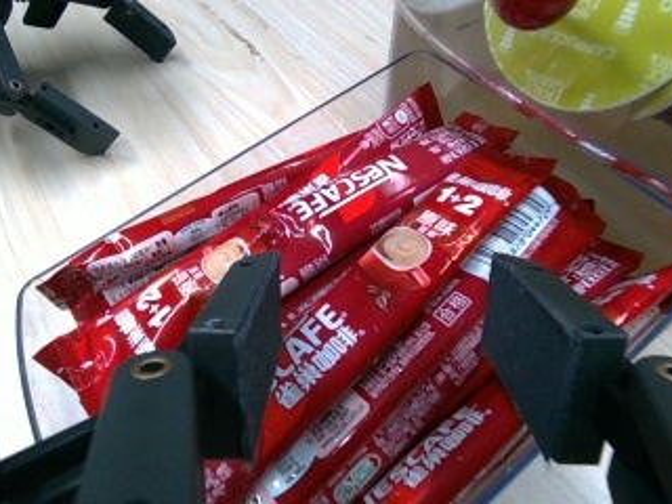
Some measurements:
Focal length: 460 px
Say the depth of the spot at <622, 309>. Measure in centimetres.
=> 11.3
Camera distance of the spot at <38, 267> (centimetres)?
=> 20.9
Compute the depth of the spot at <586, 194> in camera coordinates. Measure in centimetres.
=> 13.4
